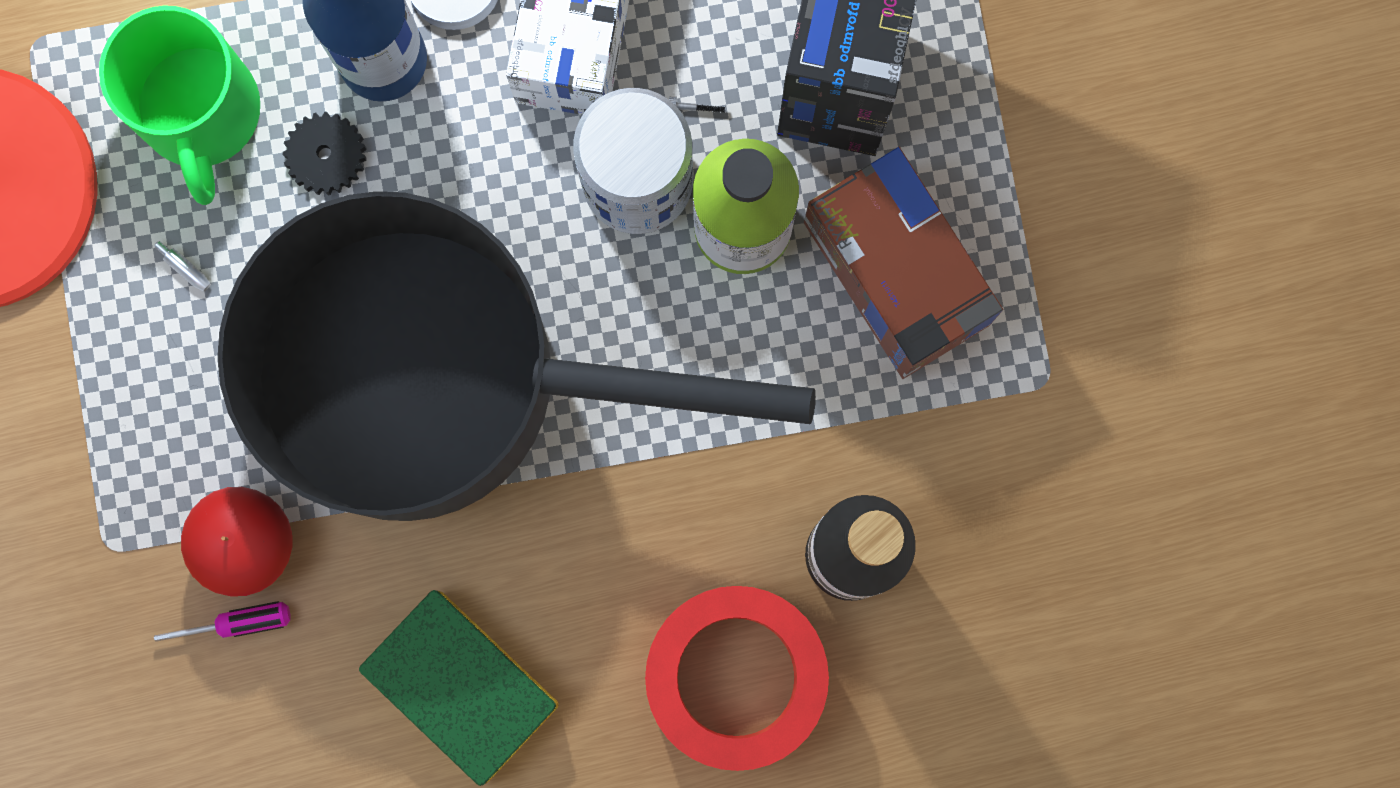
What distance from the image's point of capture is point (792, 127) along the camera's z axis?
4.991ft

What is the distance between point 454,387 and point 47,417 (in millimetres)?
270

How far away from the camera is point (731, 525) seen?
152.7 cm

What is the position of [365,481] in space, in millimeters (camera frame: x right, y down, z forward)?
(-219, 57, 1526)

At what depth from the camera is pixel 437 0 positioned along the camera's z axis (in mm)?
1546

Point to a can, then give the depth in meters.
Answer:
(634,160), 1.441 meters

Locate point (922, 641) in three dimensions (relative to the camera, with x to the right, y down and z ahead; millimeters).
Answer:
(145, 161, 1519)

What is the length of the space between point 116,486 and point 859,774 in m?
0.52

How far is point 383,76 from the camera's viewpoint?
58.90 inches

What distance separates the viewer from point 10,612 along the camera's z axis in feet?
4.99

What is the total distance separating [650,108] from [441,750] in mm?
426

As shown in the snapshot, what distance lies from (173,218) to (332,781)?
1.269 ft

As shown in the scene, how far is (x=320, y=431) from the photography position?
5.017ft

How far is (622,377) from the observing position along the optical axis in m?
1.41

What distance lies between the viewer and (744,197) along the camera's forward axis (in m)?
1.38
